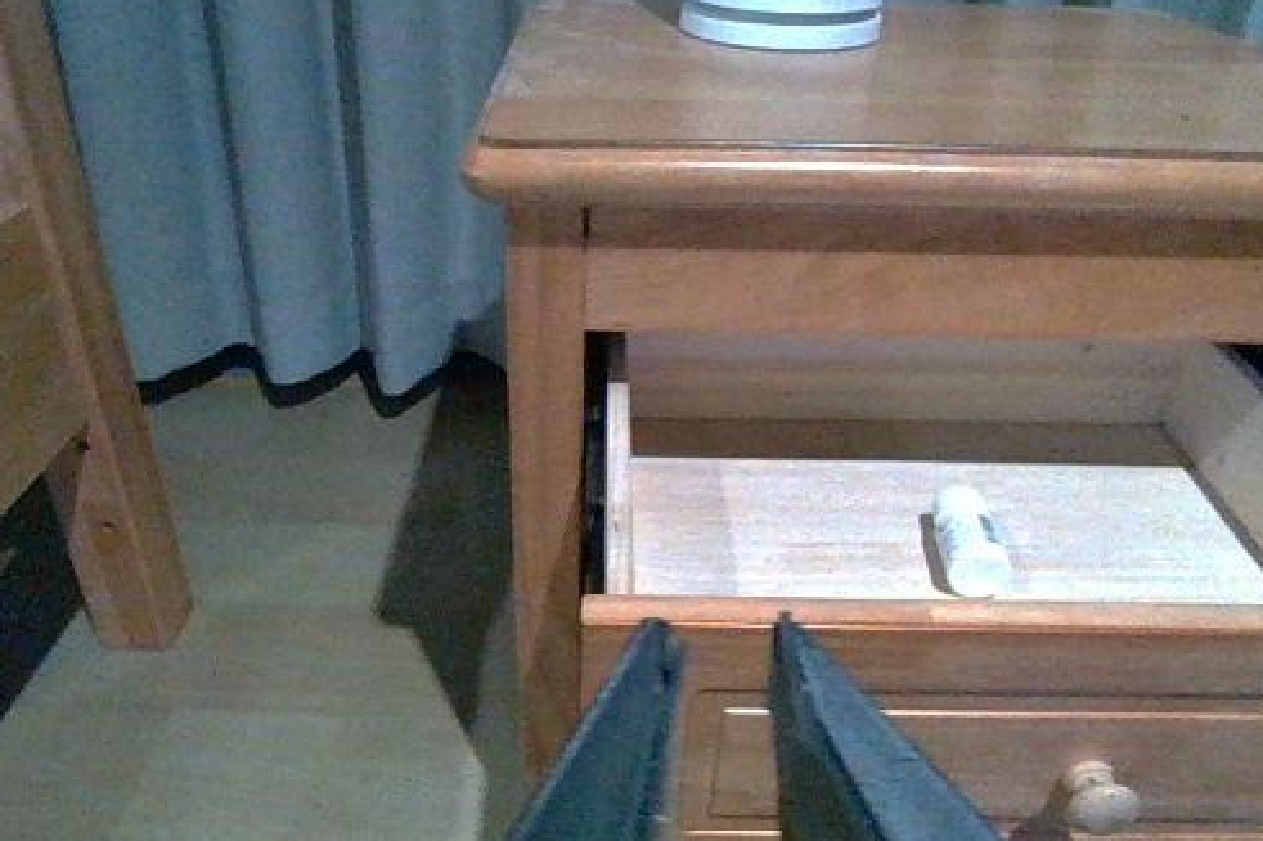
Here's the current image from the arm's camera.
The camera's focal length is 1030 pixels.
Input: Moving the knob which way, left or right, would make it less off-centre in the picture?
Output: left
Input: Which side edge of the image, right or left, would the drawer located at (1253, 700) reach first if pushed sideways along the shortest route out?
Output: right
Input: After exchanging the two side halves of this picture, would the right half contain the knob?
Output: no
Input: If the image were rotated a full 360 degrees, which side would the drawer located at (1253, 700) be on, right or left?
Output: right
